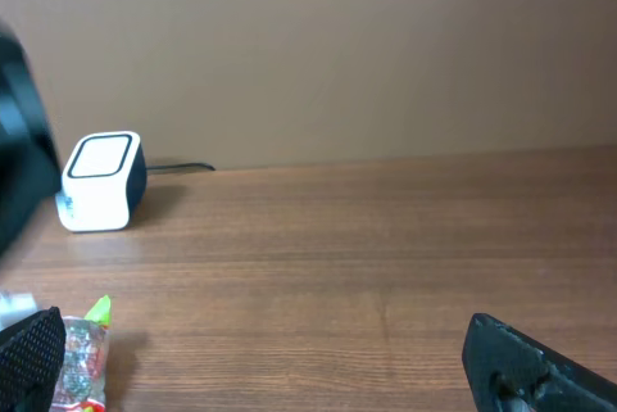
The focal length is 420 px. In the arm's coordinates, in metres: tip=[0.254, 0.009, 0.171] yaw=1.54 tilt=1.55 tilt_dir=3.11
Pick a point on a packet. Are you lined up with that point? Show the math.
Packet: at (81, 381)
Spot straight below the gripper: below the picture
Offset right in the picture ≈ -0.142 m
Offset up in the picture ≈ 0.125 m
Picture right, in the arm's axes = (cos(yaw), sin(yaw)) = (cos(1.54), sin(1.54)) = (0.031, 1.000)
Picture up, in the arm's axes = (-sin(yaw), cos(yaw)) = (-1.000, 0.031)
Move = offset right · picture right + offset up · picture up = -0.142 · (0.031, 1.000) + 0.125 · (-1.000, 0.031) = (-0.129, -0.138) m
Goal = tip + move = (0.254, 0.009) + (-0.129, -0.138) = (0.125, -0.129) m
Distance to move = √((-0.129)² + (-0.138)²) = 0.189 m
Lined up (within 0.02 m)? 0.189 ≥ 0.02, so no
